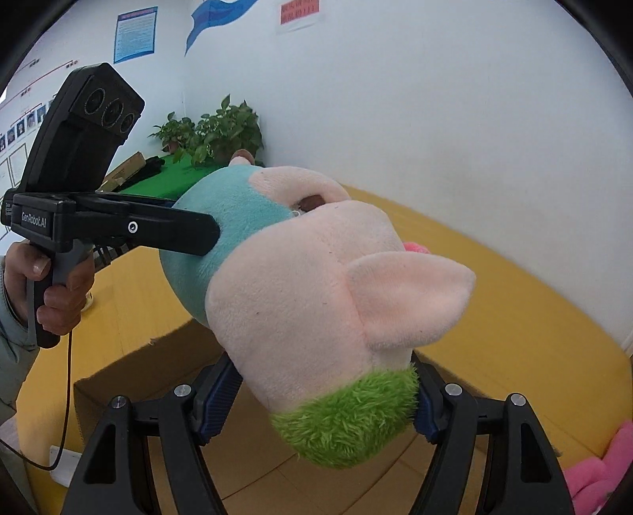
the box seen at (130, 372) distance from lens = 20 centimeters
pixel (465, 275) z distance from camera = 8 centimeters
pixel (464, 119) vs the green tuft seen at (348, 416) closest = the green tuft seen at (348, 416)
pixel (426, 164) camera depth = 57 centimeters
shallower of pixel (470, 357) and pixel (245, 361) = pixel (245, 361)
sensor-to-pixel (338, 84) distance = 61 centimeters
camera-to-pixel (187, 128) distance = 154 centimeters
